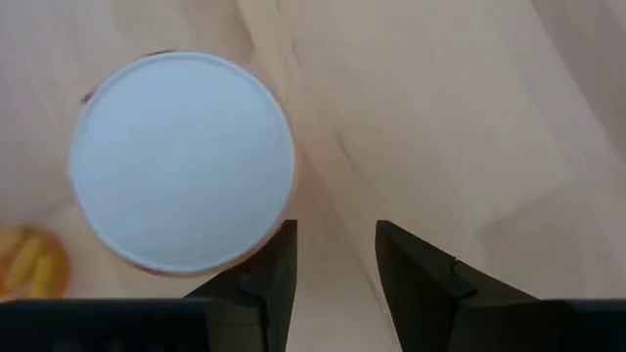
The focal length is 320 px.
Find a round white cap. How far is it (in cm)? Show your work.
Pixel: (183, 160)
Edge pixels: (70, 163), (294, 163)
Apparent size = 294 - 70 = 224 px
Real size ≈ 4.6 cm
Distance = focal length · real size / apparent size = 320 · 4.6 / 224 = 6.6 cm
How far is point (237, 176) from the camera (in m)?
0.068
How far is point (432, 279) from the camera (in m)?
0.067
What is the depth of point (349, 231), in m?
0.129
